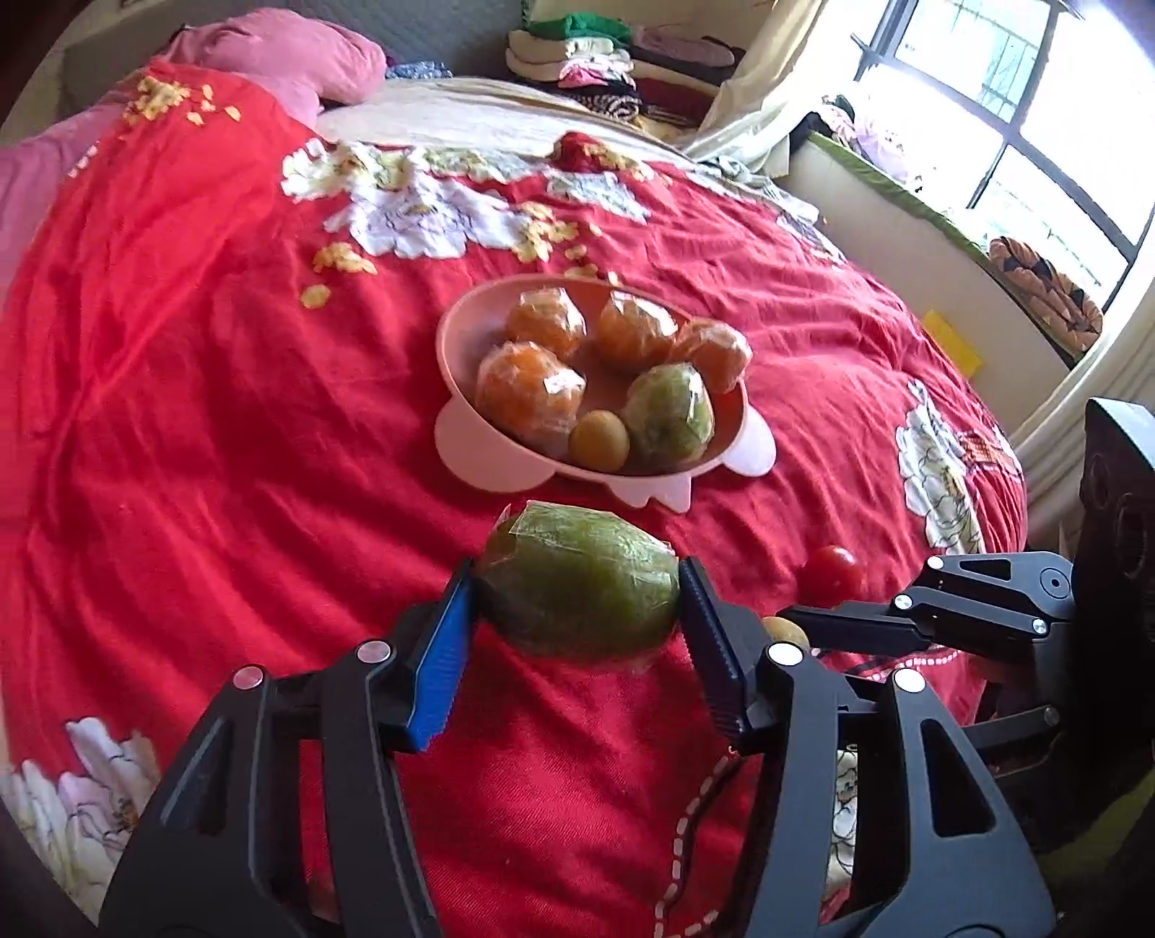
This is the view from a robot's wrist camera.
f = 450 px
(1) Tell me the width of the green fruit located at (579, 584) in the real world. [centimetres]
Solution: ~5.2 centimetres
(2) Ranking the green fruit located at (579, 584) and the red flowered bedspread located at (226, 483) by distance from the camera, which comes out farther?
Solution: the red flowered bedspread
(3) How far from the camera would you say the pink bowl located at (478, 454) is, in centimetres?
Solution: ~15.6 centimetres
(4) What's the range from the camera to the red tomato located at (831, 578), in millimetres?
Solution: ~168 millimetres
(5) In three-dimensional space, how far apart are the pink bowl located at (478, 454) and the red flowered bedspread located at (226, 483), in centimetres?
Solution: ~10.5 centimetres
